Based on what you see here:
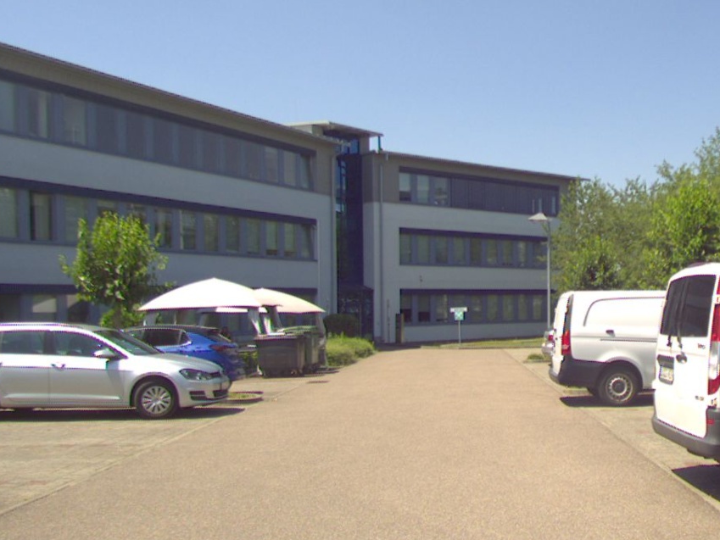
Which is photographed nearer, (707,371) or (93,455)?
(707,371)

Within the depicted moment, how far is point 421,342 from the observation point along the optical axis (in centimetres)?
4624

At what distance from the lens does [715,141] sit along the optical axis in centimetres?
3380

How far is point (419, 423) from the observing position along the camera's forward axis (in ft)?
40.4

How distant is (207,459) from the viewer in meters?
9.89

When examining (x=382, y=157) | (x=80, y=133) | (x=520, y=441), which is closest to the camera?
(x=520, y=441)

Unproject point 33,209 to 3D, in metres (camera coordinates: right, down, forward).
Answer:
(-10.36, -1.84, 30.27)

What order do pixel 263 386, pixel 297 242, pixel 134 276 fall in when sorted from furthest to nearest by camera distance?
pixel 297 242 > pixel 263 386 > pixel 134 276

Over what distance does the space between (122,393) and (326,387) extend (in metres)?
7.31

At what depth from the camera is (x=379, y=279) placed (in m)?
44.9

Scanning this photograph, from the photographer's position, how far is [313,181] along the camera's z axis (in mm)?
41717

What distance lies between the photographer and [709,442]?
6.13 m

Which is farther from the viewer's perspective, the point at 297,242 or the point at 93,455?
the point at 297,242

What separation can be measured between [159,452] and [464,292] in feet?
125

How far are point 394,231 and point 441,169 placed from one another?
15.5ft

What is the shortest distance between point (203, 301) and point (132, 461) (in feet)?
47.7

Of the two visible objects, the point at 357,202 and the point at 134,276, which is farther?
the point at 357,202

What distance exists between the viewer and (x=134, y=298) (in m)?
16.6

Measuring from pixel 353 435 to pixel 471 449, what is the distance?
2286 millimetres

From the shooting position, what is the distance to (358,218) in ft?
149

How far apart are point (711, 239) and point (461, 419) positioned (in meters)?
6.50

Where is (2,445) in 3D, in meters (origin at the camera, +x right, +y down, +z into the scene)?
(-4.44, 2.19, 11.72)

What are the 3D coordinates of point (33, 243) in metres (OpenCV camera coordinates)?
(-10.38, -0.76, 30.29)
